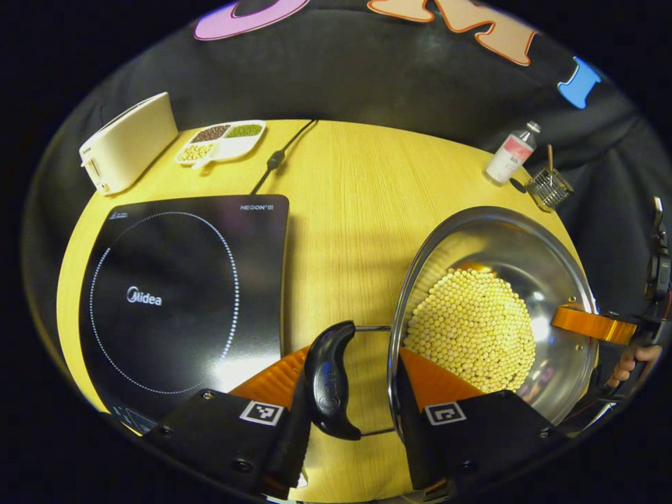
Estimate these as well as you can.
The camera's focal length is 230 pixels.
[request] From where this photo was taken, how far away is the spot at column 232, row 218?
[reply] 7.9 inches.
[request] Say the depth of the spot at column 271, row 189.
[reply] 11.5 inches.
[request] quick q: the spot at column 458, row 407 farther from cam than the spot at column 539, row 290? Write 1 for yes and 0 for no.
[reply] 0
